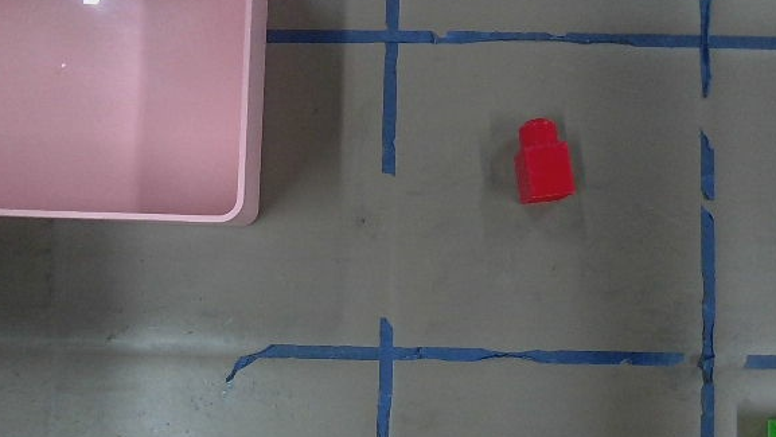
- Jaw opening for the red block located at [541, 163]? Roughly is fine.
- Roughly 4 cm
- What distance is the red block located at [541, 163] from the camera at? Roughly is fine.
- Roughly 44 cm
